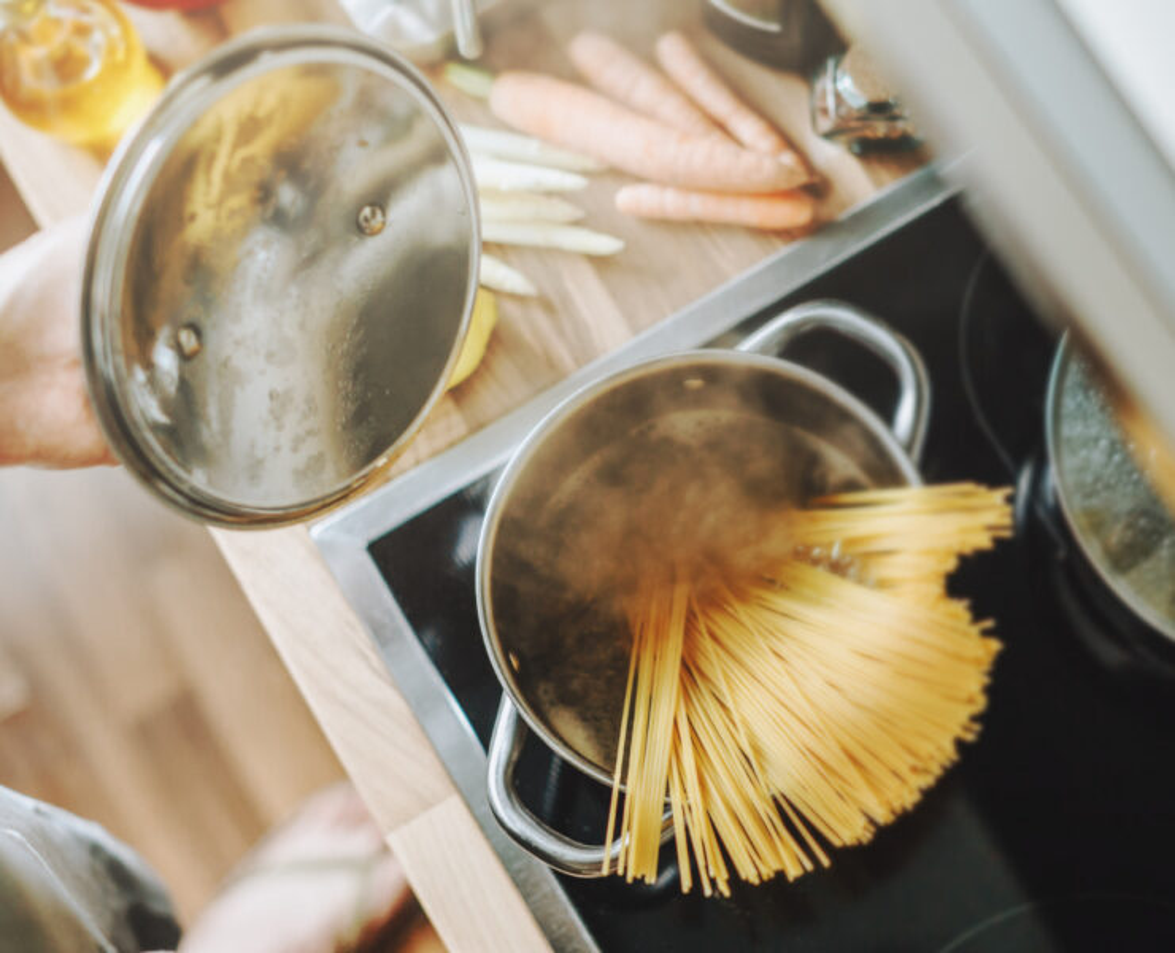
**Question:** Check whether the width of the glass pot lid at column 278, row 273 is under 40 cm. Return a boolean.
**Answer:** true

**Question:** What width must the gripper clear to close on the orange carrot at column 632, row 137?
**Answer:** 3.5 cm

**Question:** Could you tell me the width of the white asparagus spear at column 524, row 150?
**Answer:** 1.6 cm

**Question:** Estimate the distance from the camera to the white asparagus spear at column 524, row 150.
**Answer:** 76.8 cm

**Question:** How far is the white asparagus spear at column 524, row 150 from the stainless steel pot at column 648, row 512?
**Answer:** 25.3 cm

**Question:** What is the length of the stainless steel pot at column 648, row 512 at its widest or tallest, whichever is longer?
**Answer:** 31.5 cm

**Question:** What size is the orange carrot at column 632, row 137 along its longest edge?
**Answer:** 20.1 cm

